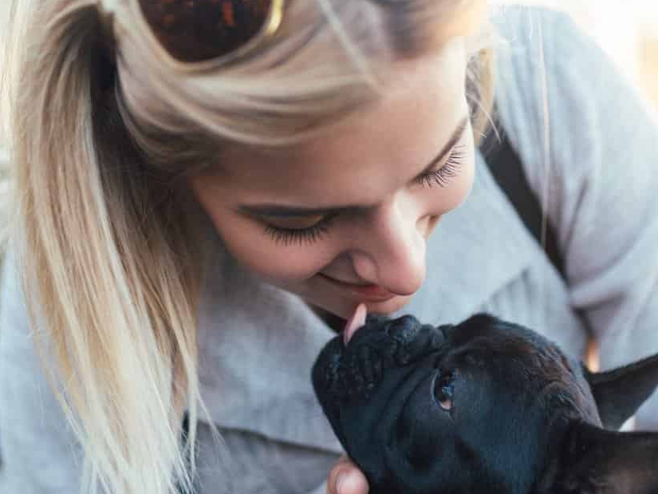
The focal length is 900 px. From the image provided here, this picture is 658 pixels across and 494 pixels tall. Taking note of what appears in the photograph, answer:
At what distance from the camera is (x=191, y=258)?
210 centimetres

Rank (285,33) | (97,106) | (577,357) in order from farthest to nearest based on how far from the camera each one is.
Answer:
1. (577,357)
2. (97,106)
3. (285,33)

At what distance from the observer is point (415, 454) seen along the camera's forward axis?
1.87 metres

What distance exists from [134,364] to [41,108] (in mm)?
548

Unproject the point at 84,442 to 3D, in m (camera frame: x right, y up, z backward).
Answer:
(-0.53, -0.43, -1.97)

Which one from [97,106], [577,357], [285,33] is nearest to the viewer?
[285,33]

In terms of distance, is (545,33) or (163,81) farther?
(545,33)

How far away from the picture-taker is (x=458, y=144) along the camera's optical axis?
1.74 m

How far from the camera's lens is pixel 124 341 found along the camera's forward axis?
1881mm

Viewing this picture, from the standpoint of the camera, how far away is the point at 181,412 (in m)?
2.06

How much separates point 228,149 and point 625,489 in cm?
95

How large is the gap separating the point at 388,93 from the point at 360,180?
6.2 inches

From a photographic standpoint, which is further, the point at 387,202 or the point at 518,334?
the point at 518,334

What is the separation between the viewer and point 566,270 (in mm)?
2260

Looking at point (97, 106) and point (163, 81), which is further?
point (97, 106)

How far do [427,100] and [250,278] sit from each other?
2.45 feet

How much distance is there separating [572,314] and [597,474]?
2.26ft

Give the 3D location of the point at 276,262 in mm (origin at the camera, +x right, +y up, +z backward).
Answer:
(-103, -30, -1779)

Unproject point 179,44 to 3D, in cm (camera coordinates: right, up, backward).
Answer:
(-26, 35, -157)

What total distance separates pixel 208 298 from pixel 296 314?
211mm

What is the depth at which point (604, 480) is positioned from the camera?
167cm

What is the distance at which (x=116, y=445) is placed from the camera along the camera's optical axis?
1906mm

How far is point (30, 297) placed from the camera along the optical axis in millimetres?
1942
